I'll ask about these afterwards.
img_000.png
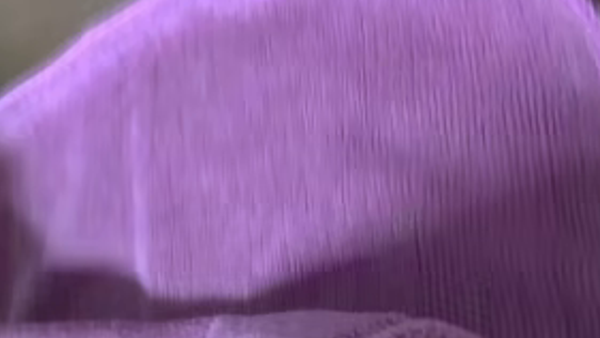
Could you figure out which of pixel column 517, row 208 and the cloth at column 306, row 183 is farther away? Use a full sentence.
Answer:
In terms of distance to the camera, between pixel column 517, row 208 and the cloth at column 306, row 183 the larger belongs to the cloth at column 306, row 183.
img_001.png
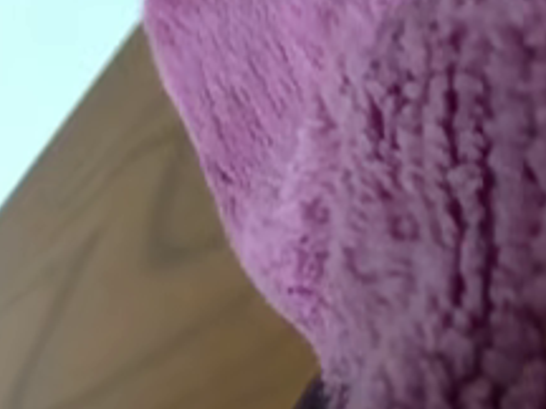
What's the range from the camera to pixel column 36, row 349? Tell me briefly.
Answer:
The depth of pixel column 36, row 349 is 14.4 in.
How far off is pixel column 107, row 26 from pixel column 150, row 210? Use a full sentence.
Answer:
distance from pixel column 150, row 210 to pixel column 107, row 26 is roughly 4.1 in
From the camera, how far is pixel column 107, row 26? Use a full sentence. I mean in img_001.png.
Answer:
The estimated depth of pixel column 107, row 26 from the camera is 14.3 in.
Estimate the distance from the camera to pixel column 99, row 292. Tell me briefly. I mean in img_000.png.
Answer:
Pixel column 99, row 292 sits 9.9 in from the camera.
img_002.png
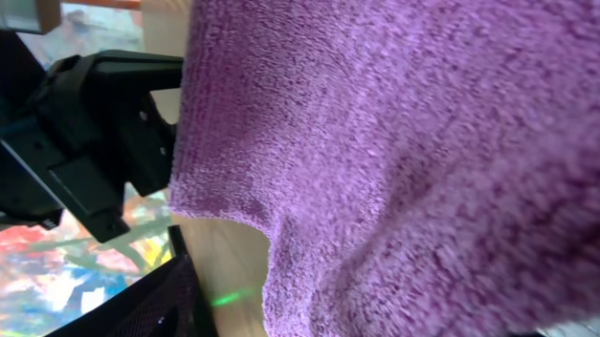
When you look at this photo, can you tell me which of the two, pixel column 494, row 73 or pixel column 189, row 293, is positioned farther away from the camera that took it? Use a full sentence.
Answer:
Seen from the camera, of pixel column 494, row 73 and pixel column 189, row 293 the further one is pixel column 189, row 293.
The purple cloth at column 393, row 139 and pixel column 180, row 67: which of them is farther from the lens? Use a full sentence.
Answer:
For the purple cloth at column 393, row 139 versus pixel column 180, row 67, the deeper object is pixel column 180, row 67.
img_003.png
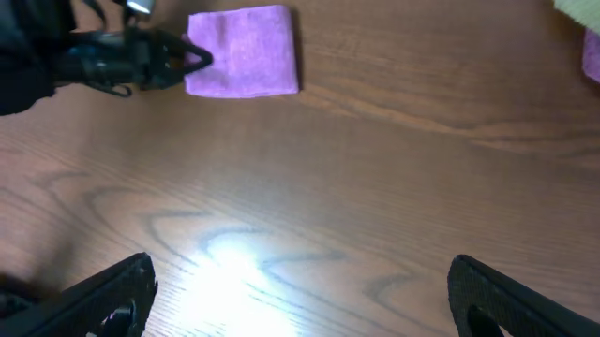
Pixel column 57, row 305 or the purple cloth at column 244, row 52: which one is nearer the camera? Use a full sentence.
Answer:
Pixel column 57, row 305 and the purple cloth at column 244, row 52 differ in depth, and the closer of them is pixel column 57, row 305.
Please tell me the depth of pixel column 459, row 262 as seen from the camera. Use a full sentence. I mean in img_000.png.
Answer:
The estimated depth of pixel column 459, row 262 from the camera is 6.5 in.
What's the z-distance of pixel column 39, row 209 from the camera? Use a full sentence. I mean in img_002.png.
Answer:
From the lens, pixel column 39, row 209 is about 5.6 in away.
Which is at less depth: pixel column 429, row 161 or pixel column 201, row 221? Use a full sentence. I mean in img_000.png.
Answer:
Of pixel column 429, row 161 and pixel column 201, row 221, the one in front from the camera's view is pixel column 429, row 161.
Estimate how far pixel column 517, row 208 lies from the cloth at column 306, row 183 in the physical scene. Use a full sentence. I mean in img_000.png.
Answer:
The actual distance between the cloth at column 306, row 183 and pixel column 517, row 208 is close to 2.4 in.
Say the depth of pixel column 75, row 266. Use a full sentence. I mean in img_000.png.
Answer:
By my estimate, pixel column 75, row 266 is 10.4 in from the camera.
